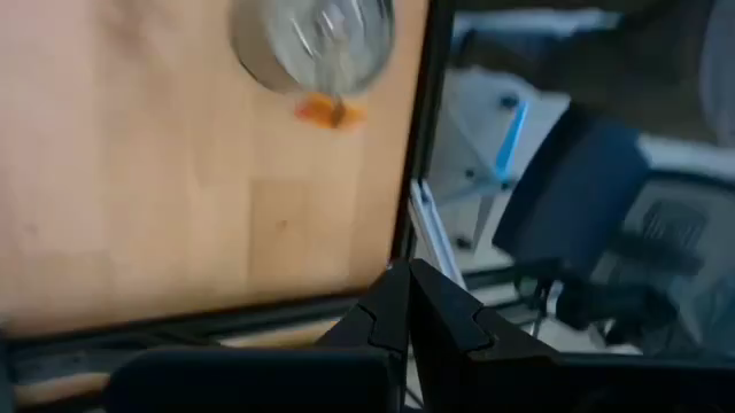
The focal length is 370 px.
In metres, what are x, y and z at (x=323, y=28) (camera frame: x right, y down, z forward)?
(-0.025, -0.094, 0.191)

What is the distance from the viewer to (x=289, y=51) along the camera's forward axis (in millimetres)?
187

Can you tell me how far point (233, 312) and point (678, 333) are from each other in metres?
0.44

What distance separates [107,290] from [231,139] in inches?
5.38

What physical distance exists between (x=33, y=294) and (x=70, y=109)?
12.2cm

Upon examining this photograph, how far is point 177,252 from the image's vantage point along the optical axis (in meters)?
0.27

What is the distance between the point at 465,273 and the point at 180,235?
0.31 meters

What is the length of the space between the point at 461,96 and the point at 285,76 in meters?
1.18

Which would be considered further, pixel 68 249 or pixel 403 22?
pixel 403 22

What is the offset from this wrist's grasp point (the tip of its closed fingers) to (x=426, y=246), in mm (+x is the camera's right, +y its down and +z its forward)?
(42, 15, 239)

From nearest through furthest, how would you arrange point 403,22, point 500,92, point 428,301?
point 428,301 < point 403,22 < point 500,92

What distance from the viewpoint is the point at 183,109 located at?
24.7cm

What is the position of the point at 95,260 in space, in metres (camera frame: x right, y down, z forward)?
(-0.186, 0.034, 0.248)

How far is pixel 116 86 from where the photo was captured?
0.23 metres

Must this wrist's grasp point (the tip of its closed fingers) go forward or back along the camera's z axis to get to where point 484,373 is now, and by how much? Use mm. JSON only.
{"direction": "back", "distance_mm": 58}

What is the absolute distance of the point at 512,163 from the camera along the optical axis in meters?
1.45

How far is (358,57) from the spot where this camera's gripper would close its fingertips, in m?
0.14

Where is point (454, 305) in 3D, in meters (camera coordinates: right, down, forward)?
(0.017, 0.019, 0.074)

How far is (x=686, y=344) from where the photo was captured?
1.222 feet

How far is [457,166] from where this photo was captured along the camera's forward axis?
1416 millimetres

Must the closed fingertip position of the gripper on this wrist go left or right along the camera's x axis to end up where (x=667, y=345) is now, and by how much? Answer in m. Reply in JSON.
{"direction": "right", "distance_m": 0.293}

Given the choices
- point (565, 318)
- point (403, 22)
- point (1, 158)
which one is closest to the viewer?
point (1, 158)

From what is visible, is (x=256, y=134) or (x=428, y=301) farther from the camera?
(x=256, y=134)

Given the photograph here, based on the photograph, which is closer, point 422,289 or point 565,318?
point 422,289

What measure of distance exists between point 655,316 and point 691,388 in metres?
0.46

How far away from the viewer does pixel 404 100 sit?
33.2 cm

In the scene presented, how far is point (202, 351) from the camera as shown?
1.42 inches
